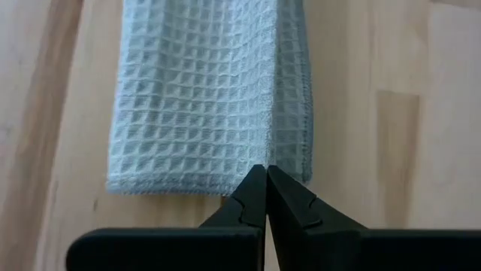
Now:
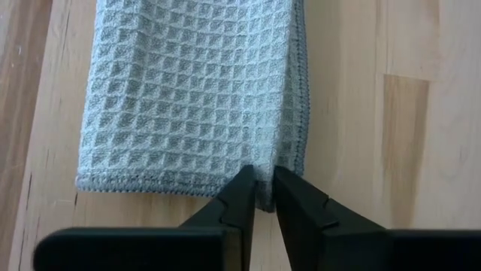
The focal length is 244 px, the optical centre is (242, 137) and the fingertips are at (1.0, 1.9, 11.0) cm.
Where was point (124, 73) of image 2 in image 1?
[147, 90]
